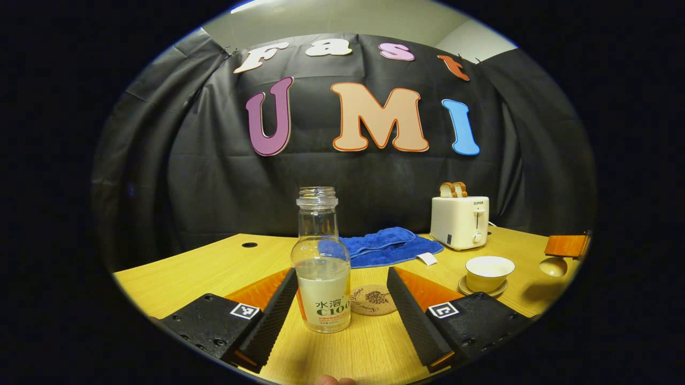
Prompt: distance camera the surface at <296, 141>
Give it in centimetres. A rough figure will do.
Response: 51 cm

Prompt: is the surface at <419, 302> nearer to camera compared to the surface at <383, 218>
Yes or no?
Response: yes

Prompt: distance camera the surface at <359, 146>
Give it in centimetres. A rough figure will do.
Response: 51 cm

